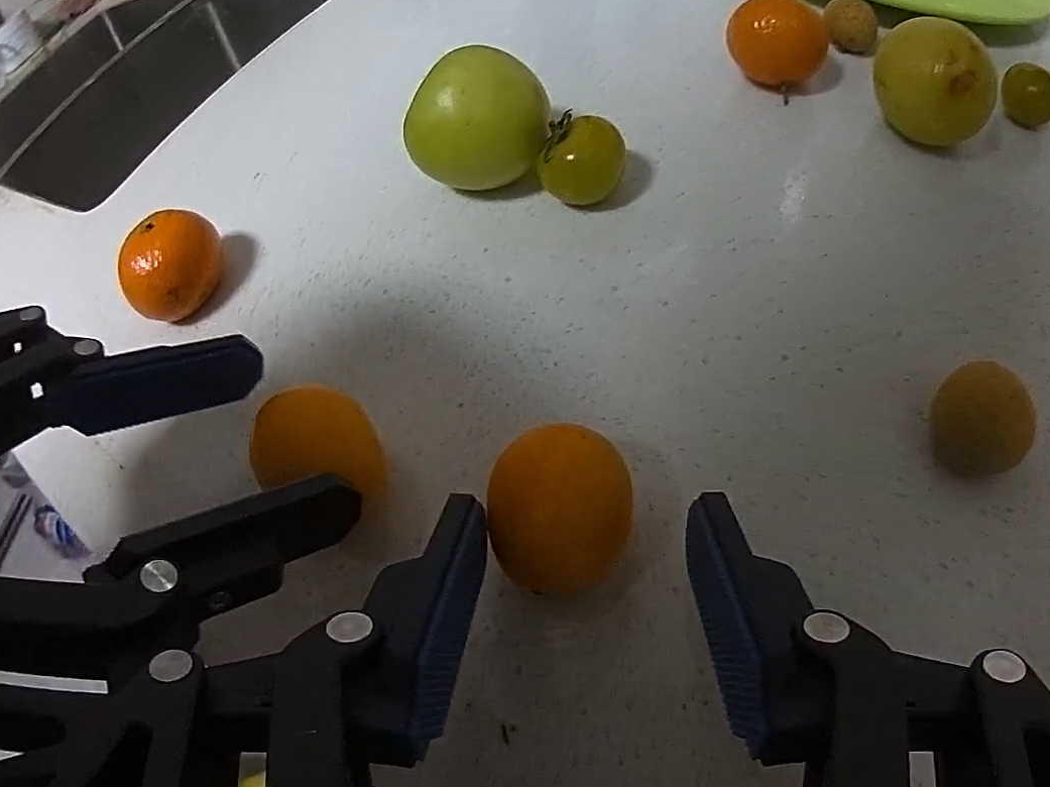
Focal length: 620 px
The small green tomato at [585, 155] has a width of 2.6 centimeters.
